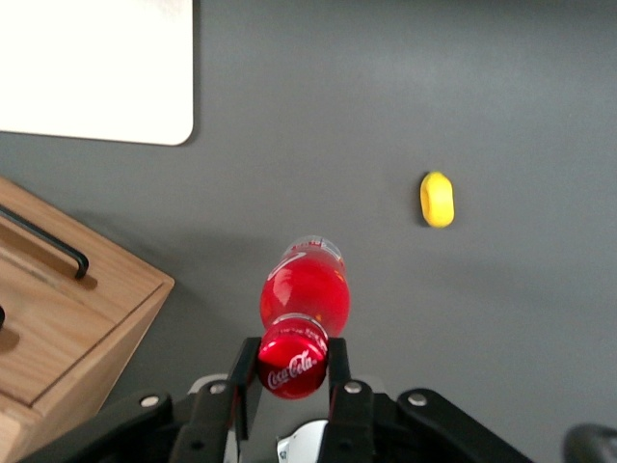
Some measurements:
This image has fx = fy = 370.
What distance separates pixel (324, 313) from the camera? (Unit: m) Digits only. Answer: 0.179
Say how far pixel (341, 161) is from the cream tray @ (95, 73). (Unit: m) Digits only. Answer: 0.385
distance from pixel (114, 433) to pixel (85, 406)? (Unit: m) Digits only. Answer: 0.499
